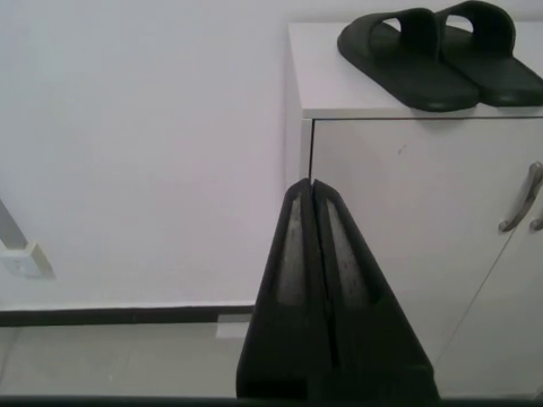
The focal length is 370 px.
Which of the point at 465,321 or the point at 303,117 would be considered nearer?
the point at 303,117

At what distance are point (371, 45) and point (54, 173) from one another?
51.3cm

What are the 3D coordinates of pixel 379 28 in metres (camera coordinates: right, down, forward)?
(0.107, -0.174, 0.365)

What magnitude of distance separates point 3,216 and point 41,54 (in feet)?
1.025

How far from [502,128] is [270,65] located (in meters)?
0.299

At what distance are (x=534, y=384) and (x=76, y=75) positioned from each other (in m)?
0.878

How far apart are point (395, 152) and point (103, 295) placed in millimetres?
722

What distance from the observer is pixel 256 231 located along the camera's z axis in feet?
2.228

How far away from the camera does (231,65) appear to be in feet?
1.604

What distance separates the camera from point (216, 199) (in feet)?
2.064

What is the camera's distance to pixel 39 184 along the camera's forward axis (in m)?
0.601

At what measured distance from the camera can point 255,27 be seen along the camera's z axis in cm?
46.4

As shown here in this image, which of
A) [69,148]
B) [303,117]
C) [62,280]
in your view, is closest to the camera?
[303,117]

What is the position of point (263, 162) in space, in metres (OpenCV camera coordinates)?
(-0.014, -0.065, 0.581)

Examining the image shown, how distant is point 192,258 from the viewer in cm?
72.5

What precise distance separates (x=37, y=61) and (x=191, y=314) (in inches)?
22.53

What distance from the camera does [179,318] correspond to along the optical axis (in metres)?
0.839

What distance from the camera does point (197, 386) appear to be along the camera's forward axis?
2.488ft

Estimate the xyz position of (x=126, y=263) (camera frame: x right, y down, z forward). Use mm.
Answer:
(-286, 119, 730)

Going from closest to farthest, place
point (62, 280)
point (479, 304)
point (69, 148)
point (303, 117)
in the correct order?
1. point (303, 117)
2. point (479, 304)
3. point (69, 148)
4. point (62, 280)

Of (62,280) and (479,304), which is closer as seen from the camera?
(479,304)

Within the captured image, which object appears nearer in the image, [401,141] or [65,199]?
[401,141]

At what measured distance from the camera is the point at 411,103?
0.263m
